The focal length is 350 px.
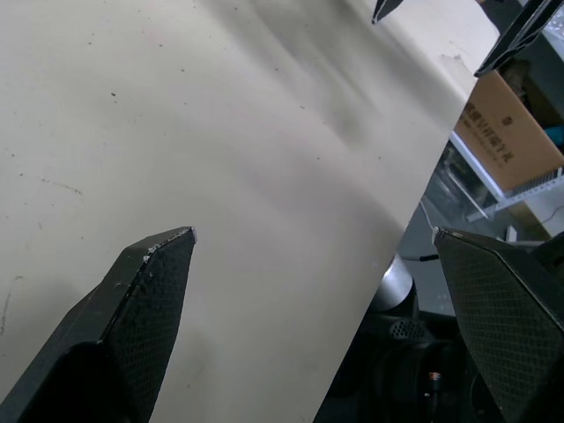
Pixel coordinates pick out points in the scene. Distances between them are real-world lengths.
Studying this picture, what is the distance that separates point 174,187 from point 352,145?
0.355 feet

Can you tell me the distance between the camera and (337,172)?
0.590ft

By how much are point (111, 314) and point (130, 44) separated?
119 millimetres

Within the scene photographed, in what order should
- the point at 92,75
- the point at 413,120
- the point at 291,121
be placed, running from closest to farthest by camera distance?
1. the point at 92,75
2. the point at 291,121
3. the point at 413,120

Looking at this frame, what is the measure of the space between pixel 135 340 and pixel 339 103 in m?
0.17

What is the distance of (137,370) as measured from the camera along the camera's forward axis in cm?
6.5

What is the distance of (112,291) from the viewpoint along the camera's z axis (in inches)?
2.50

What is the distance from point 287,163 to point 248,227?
0.137 ft

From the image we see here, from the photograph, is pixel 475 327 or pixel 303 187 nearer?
pixel 475 327

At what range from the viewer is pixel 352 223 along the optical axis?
171 mm

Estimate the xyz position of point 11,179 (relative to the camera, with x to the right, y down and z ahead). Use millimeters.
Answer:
(-78, -9, 98)

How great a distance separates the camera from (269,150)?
0.517ft

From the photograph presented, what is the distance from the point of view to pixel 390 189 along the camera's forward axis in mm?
201

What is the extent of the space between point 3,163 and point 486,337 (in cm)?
13.2

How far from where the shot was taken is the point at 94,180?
0.11m

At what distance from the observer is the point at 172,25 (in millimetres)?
153

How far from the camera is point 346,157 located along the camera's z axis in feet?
0.62

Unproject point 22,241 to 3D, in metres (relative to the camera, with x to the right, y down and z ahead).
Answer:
(-0.072, 0.008, 0.094)

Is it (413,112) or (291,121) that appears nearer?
(291,121)

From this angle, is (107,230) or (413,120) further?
(413,120)

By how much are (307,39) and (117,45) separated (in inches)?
4.58

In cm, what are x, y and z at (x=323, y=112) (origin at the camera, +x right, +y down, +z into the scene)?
(2.1, -5.5, 19.2)

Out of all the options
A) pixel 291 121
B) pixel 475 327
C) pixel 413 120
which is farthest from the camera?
pixel 413 120
